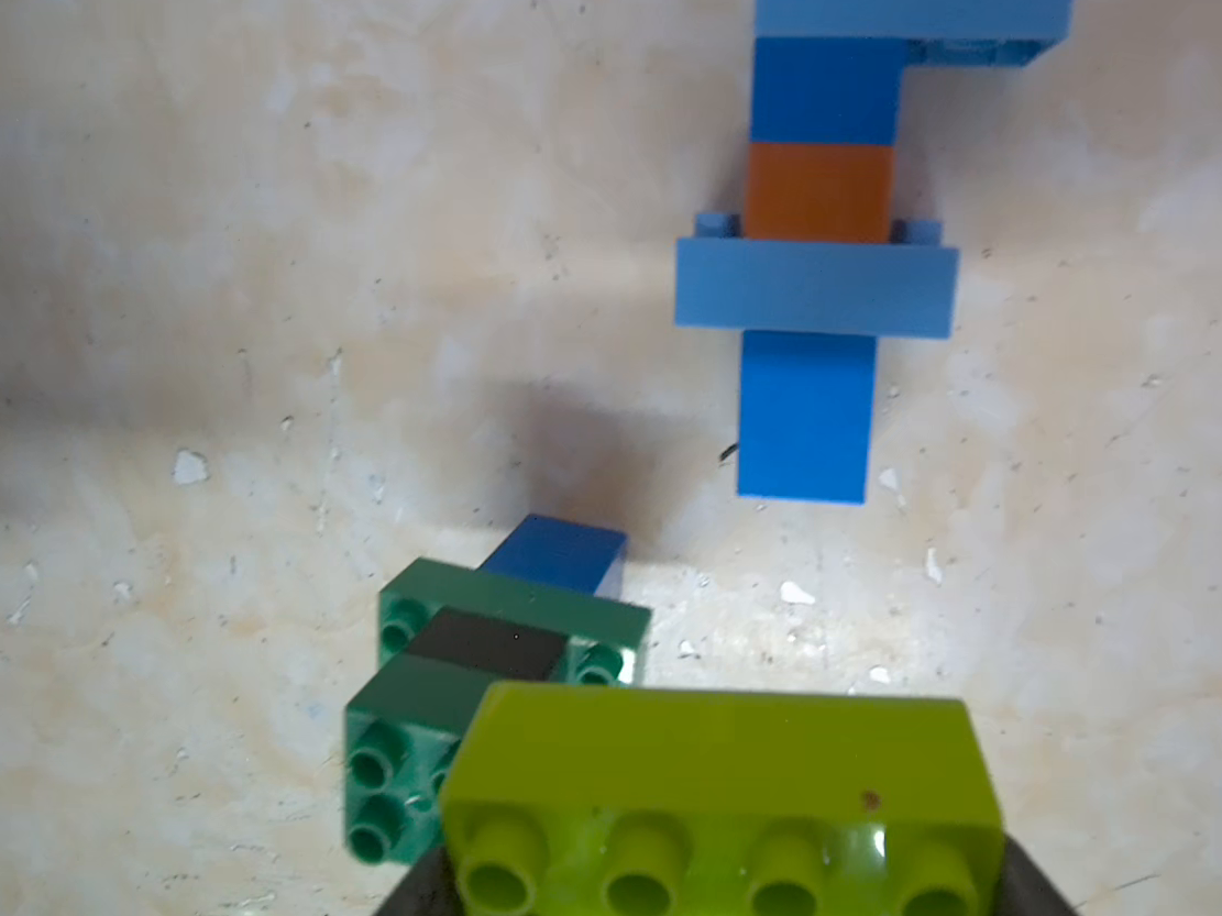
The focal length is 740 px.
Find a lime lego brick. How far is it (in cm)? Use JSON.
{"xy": [752, 851], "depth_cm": 8.2}
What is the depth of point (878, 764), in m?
0.087
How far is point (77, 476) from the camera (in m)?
0.248
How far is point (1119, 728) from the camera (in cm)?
22.1
